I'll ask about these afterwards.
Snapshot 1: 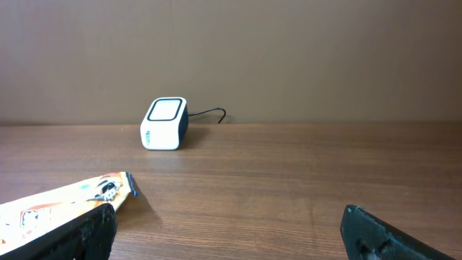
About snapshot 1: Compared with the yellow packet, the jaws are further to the right in the image.
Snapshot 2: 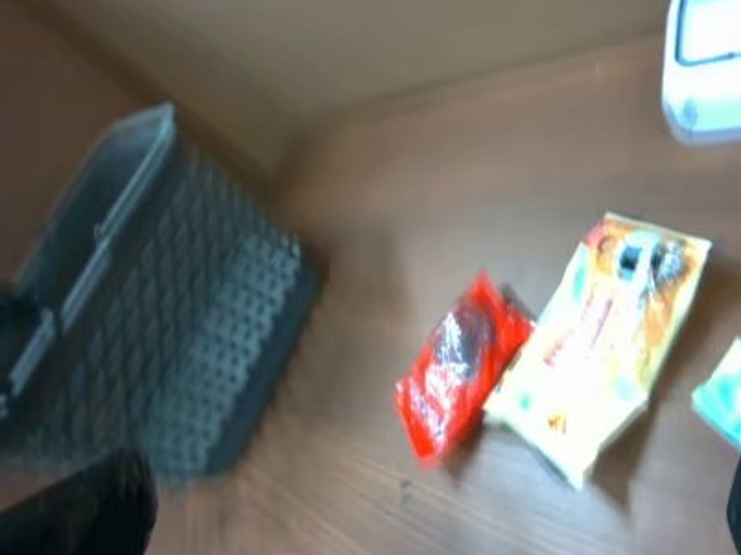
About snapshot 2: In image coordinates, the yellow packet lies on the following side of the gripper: right.
